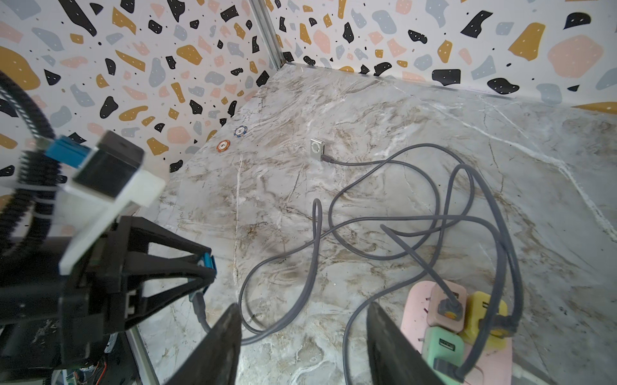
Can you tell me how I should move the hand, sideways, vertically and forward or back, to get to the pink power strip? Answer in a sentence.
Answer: The arm brings its fingertips to the pink power strip by translating the gripper 0.180 metres to the right, 0.152 metres down and 0.053 metres forward.
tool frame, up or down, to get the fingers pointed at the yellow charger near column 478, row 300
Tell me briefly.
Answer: The gripper should go down.
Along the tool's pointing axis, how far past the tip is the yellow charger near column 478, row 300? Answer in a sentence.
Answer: Only counting the approach direction, the yellow charger near column 478, row 300 is forward of the fingertip plane by 0.078 metres.
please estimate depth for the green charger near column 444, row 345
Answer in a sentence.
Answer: The distance between the lens and the green charger near column 444, row 345 is 0.194 metres.
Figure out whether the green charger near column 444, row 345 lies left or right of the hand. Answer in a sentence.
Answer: To reach the green charger near column 444, row 345, the hand has to go right.
